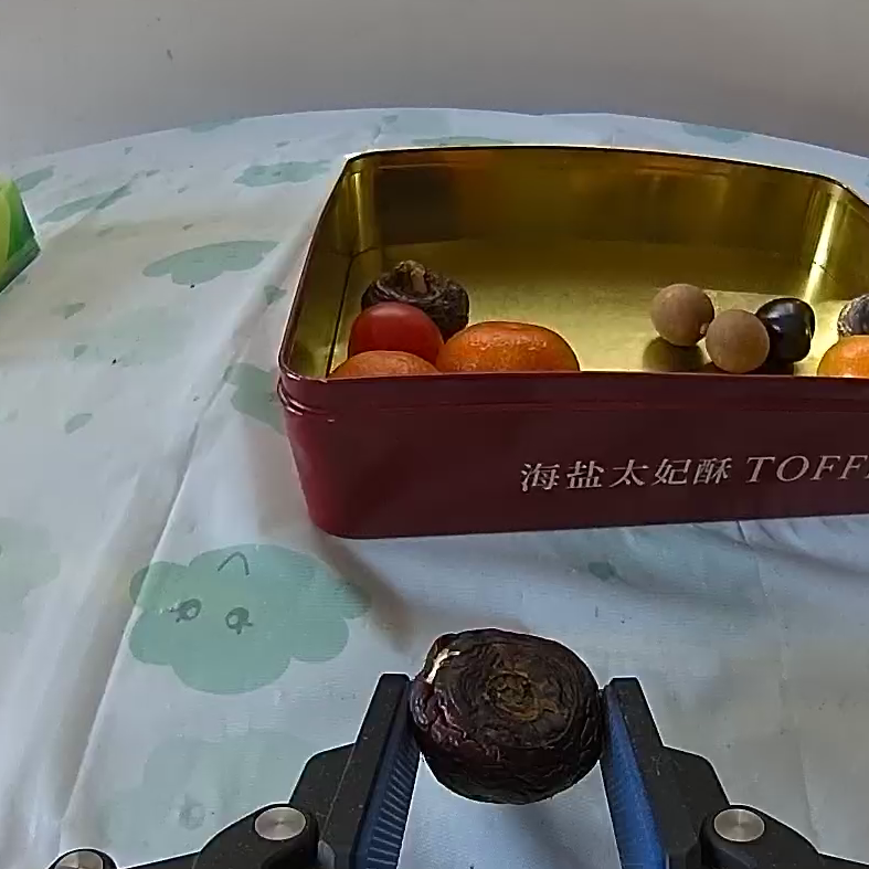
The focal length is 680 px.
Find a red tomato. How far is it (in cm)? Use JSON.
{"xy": [389, 326], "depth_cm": 20.3}
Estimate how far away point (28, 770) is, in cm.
12.8
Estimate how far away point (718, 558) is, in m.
0.181
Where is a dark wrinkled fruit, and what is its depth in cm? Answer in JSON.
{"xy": [505, 709], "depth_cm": 10.6}
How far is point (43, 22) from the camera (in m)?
0.463
